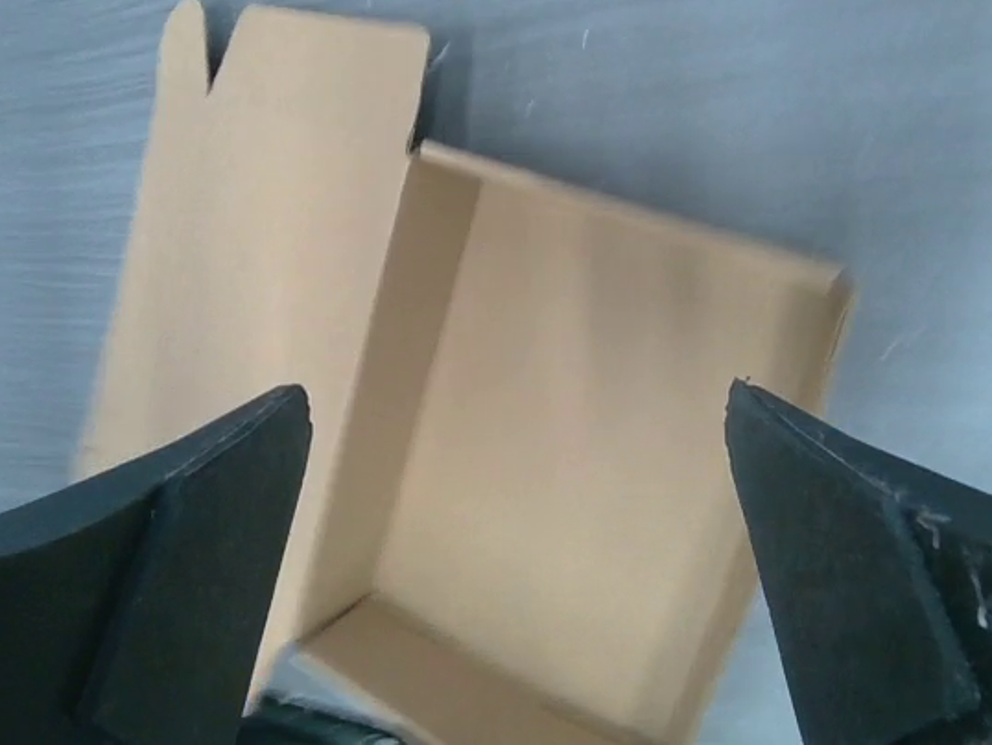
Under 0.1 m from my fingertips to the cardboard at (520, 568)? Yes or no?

no

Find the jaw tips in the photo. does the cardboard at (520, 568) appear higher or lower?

lower

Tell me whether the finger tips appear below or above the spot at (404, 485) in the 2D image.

above

